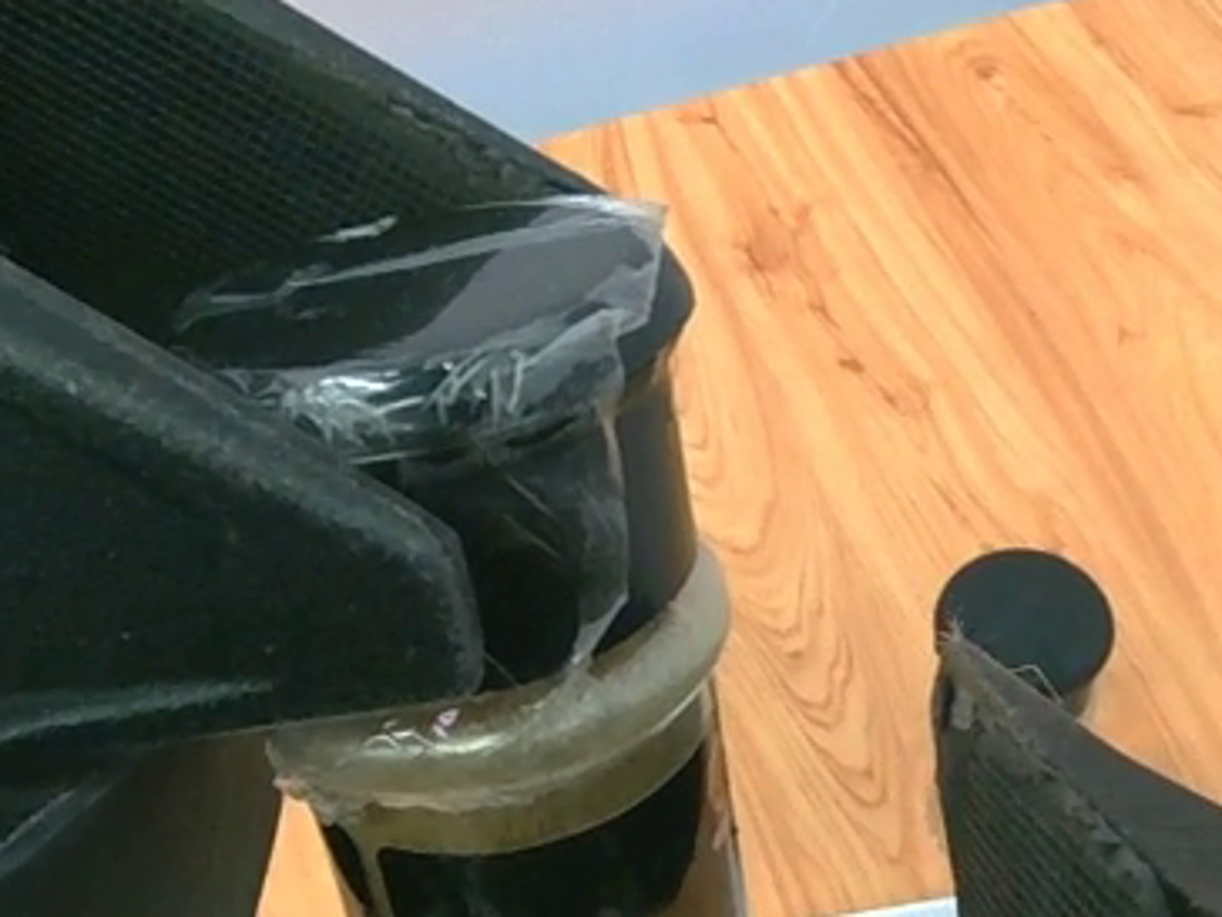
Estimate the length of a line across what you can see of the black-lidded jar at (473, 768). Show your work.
Actual size: about 3.4 cm
Edges: (288, 791), (715, 739)
Size in pixels = sqrt((715 - 288)^2 + (791 - 739)^2) = 430 px
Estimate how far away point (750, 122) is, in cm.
62.7
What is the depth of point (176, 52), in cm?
11.9
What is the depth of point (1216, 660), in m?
0.439
